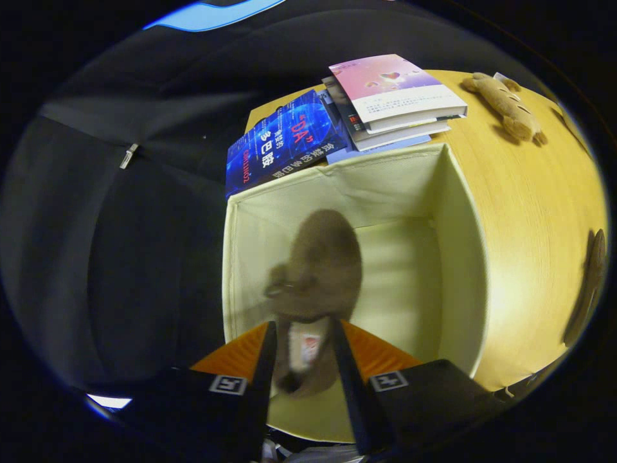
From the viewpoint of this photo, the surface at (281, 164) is 33 cm away.
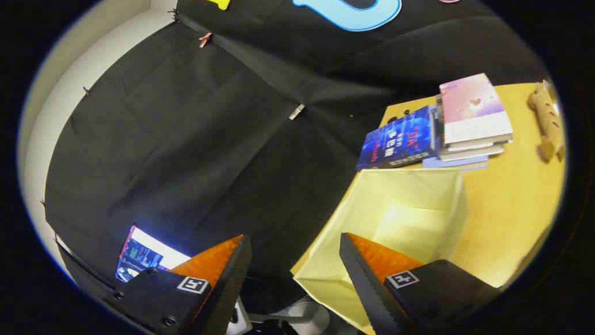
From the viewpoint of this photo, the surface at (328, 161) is 103 cm away.
